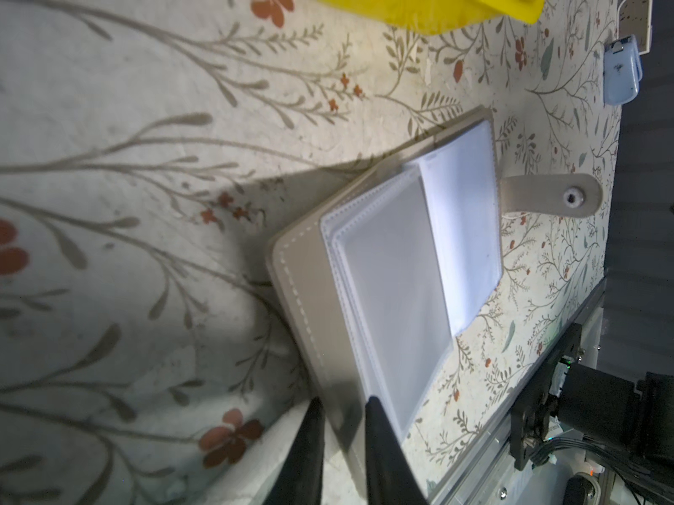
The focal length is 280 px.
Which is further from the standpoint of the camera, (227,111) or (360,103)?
(360,103)

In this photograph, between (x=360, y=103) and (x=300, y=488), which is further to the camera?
(x=360, y=103)

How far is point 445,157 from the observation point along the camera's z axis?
0.419ft

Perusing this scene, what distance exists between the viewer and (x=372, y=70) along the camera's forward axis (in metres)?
0.11

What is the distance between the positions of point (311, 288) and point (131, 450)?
5.9 centimetres

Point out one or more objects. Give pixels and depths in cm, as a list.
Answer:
- card holder (394, 271): 10.6 cm

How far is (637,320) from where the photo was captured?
1.544ft

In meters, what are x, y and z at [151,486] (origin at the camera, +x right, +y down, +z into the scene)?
(-0.050, 0.059, 0.077)

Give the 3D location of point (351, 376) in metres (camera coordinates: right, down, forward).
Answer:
(0.005, 0.038, 0.093)

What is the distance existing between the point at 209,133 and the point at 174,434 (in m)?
0.08

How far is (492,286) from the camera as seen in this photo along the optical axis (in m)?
0.18

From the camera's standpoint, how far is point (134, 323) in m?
0.07

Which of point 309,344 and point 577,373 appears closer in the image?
point 309,344

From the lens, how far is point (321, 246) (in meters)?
0.08

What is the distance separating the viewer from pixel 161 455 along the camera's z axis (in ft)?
0.26

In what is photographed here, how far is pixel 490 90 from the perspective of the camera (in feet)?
0.54

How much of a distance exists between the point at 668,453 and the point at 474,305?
231 millimetres
